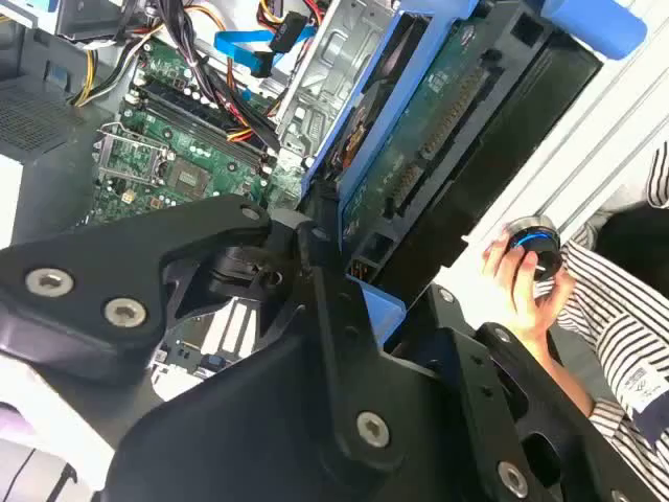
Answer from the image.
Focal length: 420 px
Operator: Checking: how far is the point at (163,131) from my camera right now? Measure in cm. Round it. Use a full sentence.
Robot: The z-distance from the camera to the point at (163,131) is 44 cm.
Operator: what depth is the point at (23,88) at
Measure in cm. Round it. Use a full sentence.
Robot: Looking through the camera, the point at (23,88) is about 40 cm away.
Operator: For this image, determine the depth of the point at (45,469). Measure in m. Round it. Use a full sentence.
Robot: Measured from the camera, the point at (45,469) is 1.14 m away.
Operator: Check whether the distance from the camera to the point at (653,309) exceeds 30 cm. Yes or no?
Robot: yes
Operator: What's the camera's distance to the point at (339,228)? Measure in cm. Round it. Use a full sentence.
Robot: The camera is separated from the point at (339,228) by 13 cm.
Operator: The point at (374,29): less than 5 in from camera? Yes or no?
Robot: no
